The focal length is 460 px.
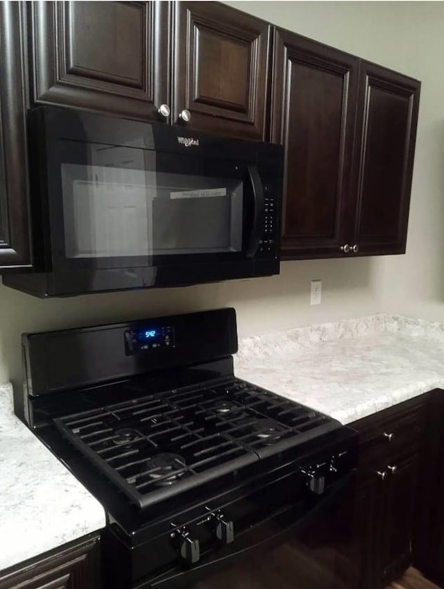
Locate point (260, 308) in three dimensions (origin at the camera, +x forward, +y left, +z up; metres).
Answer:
(1.91, -0.16, -0.06)

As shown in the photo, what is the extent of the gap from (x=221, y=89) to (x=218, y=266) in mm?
490

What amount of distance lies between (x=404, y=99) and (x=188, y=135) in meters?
1.08

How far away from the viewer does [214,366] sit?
159cm

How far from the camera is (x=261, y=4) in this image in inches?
68.4

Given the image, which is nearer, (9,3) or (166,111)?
(9,3)

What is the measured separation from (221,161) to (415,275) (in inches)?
59.1

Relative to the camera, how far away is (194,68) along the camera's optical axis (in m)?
1.21

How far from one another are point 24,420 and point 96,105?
0.89m

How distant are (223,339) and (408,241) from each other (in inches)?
48.9

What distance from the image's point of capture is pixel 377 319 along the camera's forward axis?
2398 mm

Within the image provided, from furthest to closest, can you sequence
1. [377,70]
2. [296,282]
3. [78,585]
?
[296,282], [377,70], [78,585]

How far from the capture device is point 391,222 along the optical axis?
73.2 inches

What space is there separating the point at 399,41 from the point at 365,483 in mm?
2000

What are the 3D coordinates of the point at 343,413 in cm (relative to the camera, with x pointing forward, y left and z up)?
(136, -36, -35)

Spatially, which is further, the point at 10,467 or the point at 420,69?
the point at 420,69

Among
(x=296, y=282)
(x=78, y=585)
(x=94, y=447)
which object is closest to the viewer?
(x=78, y=585)

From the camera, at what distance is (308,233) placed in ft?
5.20

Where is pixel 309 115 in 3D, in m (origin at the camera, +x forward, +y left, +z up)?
(1.51, -0.29, 0.58)

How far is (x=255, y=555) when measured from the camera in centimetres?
106

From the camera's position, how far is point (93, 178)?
1.03m

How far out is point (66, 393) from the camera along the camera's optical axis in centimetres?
129
